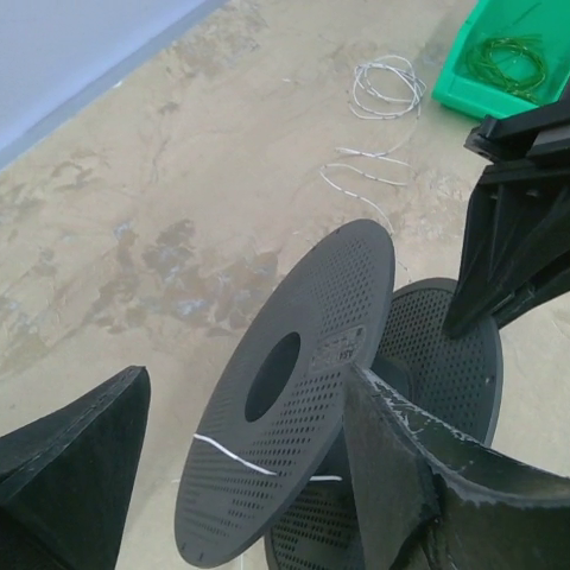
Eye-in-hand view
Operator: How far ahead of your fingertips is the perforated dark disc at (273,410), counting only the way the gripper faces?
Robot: About 35 mm along the axis.
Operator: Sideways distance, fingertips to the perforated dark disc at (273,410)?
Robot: Looks like 8 mm to the right.
